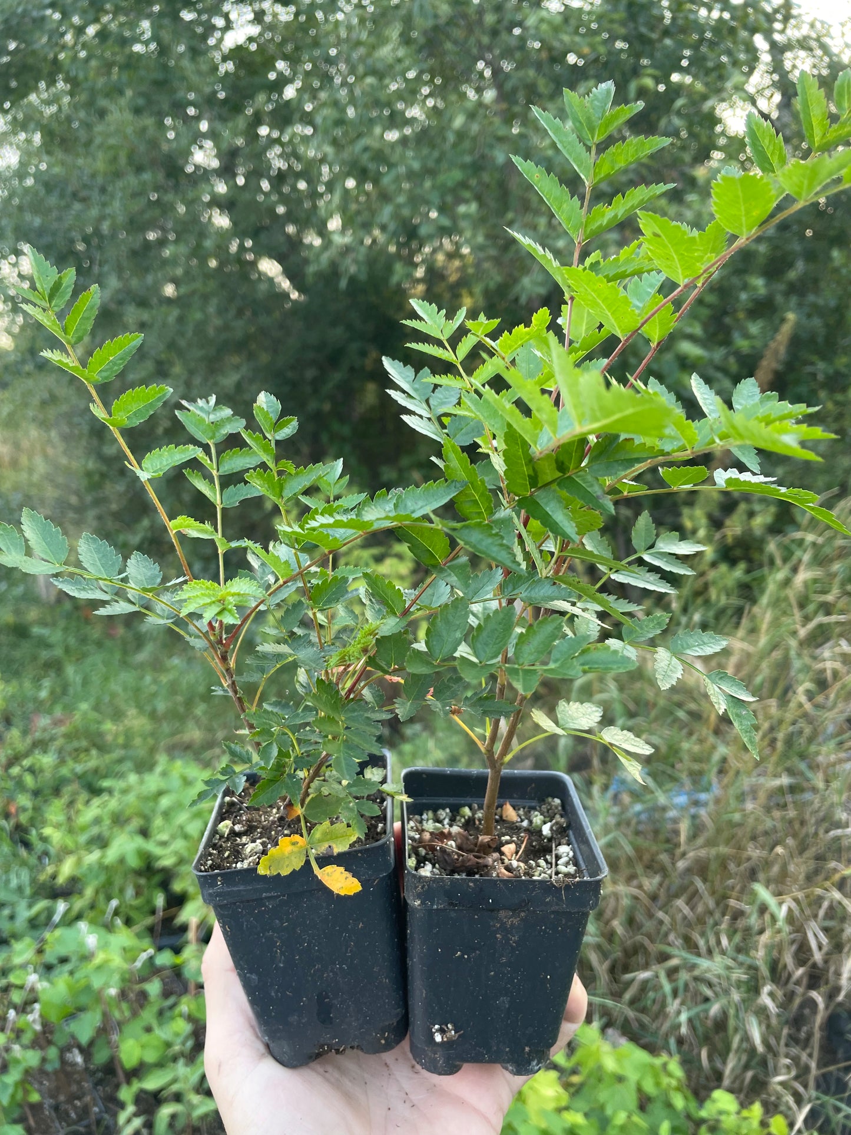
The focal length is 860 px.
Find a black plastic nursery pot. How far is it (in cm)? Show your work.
Pixel: (493, 936)
Opposite edges: (481, 1061), (510, 771)
Span in the image = sqrt((510 - 481)^2 + (1061 - 771)^2) = 291 px
True span: about 9.8 cm
Depth = focal length * true span / span in the image = 860 * 9.8 / 291 = 29.0 cm
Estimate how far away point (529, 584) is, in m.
0.232
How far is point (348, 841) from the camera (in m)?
0.266
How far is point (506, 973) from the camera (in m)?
0.289
